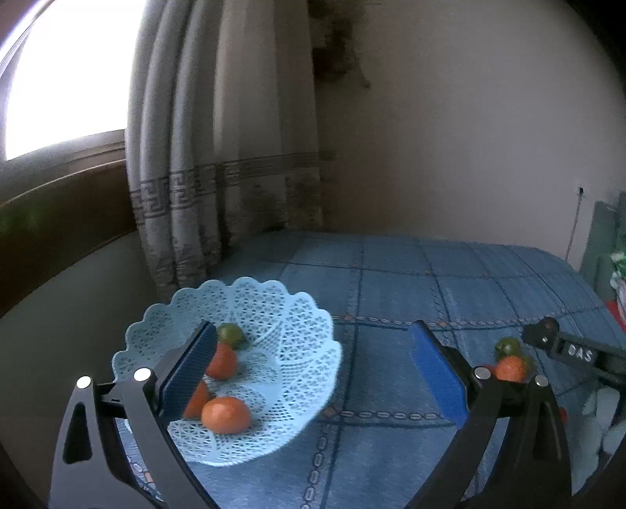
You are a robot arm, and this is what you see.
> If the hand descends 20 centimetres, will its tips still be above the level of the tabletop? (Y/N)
N
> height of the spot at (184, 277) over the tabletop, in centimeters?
4.2 centimetres
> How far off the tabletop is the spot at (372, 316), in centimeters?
0.0 centimetres
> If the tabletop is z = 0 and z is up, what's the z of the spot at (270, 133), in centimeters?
22.9 centimetres
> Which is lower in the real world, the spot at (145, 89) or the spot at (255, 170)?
The spot at (255, 170)
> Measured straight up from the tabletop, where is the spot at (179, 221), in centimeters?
12.1 centimetres
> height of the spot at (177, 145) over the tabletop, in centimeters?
21.8 centimetres
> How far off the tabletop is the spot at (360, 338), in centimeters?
0.0 centimetres
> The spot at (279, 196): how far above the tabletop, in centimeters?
5.9 centimetres
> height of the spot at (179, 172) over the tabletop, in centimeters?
18.4 centimetres
